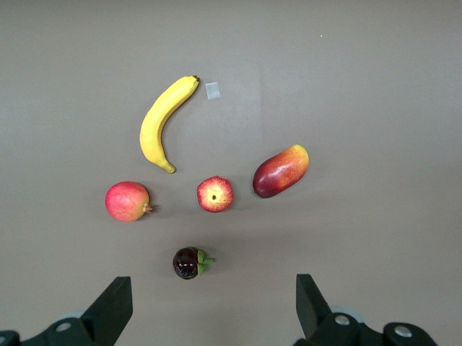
1. vertical offset of the small white tag at (212, 89) from the tool axis in the tool frame, in cm?
up 19.5
2. Estimate the distance between the fingertips and the larger plain red fruit at (127, 198). (Unit: cm)
38.7
3. Gripper fingertips — closer to the curved yellow banana at (183, 88) or the apple at (215, 197)?
apple
